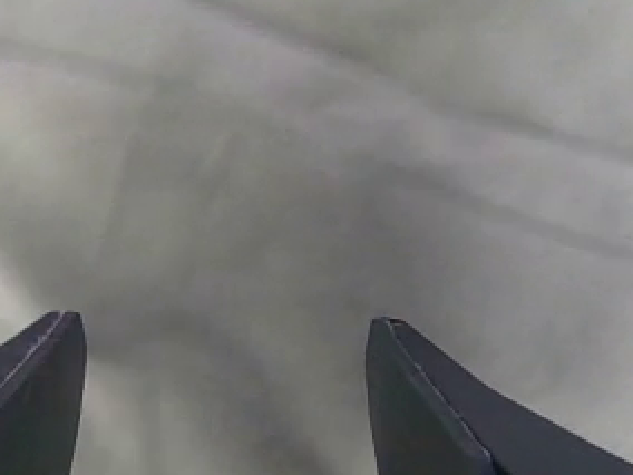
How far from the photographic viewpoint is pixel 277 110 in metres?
0.159

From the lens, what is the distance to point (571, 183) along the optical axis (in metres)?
0.160

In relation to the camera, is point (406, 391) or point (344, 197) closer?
point (406, 391)

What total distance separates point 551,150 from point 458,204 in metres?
0.019

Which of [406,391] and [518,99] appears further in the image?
[518,99]

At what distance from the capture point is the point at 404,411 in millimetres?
120

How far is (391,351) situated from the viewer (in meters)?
0.131

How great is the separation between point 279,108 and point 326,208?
0.066ft

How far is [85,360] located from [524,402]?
0.262 ft

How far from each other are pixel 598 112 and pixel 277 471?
87 millimetres

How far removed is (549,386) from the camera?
0.163 metres

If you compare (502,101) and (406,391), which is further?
(502,101)

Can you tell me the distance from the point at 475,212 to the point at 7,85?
0.090 metres

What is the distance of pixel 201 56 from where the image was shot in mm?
159

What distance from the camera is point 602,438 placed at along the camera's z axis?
0.163 metres

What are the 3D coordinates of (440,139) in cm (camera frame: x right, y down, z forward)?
(2.2, -1.8, 15.9)

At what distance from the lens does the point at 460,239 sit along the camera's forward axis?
0.527ft

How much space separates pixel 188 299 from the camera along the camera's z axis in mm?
162

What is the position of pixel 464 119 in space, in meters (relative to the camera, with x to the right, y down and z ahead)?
(0.026, -0.021, 0.159)

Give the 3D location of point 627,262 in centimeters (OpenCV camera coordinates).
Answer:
(5.5, 0.4, 16.1)
